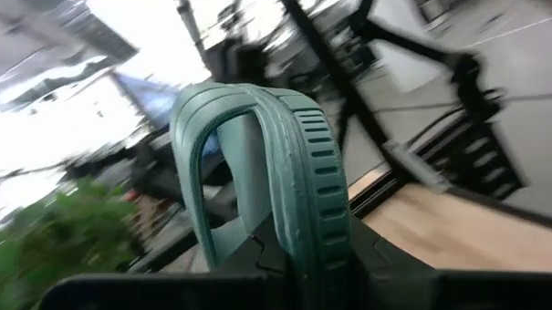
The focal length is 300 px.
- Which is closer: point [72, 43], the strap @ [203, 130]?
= strap @ [203, 130]
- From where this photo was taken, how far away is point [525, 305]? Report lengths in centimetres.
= 3.5
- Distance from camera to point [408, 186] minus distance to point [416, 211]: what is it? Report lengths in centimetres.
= 9.6
